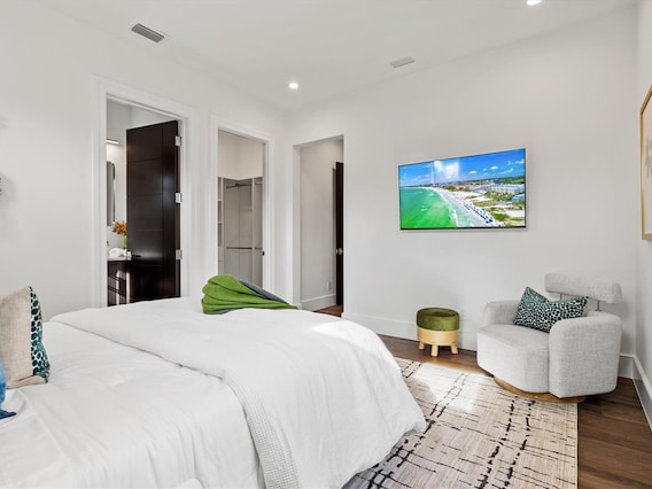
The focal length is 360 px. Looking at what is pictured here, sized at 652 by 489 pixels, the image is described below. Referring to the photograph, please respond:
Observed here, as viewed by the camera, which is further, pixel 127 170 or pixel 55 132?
pixel 127 170

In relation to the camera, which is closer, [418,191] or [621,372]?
[621,372]

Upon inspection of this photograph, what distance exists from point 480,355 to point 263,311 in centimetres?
178

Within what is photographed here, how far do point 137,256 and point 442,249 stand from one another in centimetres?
337

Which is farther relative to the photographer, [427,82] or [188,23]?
[427,82]

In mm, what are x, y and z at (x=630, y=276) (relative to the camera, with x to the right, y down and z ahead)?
(2379, 247, 2824)

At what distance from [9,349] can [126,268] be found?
133 inches

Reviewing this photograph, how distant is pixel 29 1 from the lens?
2.69 m

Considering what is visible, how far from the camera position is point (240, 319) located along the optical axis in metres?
1.93

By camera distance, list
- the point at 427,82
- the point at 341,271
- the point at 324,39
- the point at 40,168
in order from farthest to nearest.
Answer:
the point at 341,271 → the point at 427,82 → the point at 324,39 → the point at 40,168

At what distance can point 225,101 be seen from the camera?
4148 mm

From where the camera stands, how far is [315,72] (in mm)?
3873

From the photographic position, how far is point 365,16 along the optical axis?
9.45 feet

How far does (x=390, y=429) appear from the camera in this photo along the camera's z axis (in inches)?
65.7

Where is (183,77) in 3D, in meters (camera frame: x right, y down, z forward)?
(-1.44, -1.69, 3.71)

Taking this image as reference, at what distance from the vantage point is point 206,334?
1.63m

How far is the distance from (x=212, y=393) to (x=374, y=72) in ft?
12.1

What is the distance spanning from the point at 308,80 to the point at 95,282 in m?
2.92

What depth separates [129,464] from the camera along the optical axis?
2.89 ft

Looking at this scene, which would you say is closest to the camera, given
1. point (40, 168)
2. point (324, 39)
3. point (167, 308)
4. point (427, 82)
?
point (167, 308)

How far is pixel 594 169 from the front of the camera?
2.96 meters

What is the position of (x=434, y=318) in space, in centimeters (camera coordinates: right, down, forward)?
(100, 68, 334)

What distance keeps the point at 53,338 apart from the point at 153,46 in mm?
2746
